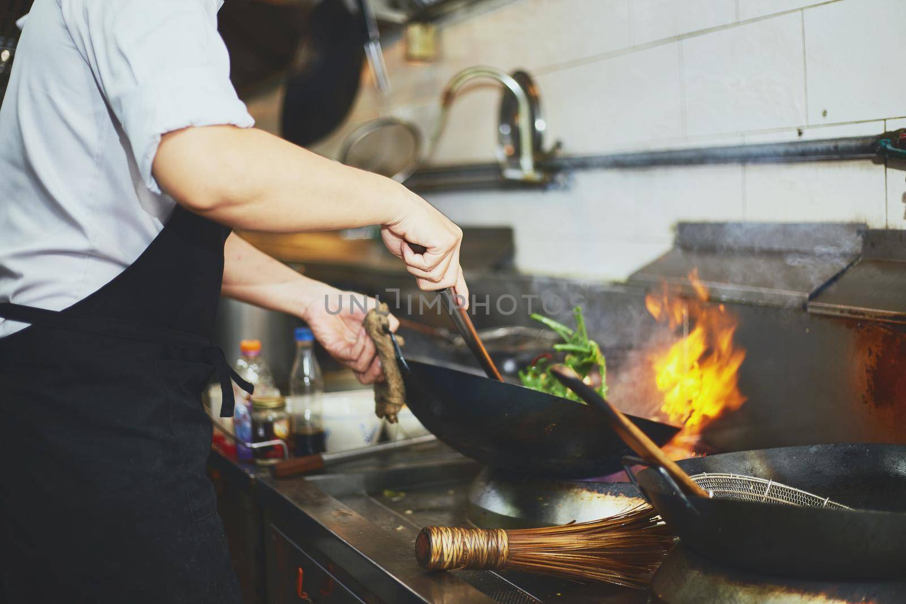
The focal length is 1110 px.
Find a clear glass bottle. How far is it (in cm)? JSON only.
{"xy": [306, 397], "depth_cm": 209.8}
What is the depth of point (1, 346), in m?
1.370
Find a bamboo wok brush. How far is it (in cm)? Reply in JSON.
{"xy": [556, 549], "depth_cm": 135.7}
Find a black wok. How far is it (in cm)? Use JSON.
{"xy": [516, 425], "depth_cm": 145.2}
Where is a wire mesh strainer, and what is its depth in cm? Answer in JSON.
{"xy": [761, 490], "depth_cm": 133.4}
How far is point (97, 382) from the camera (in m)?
1.354
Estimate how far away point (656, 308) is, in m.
1.997
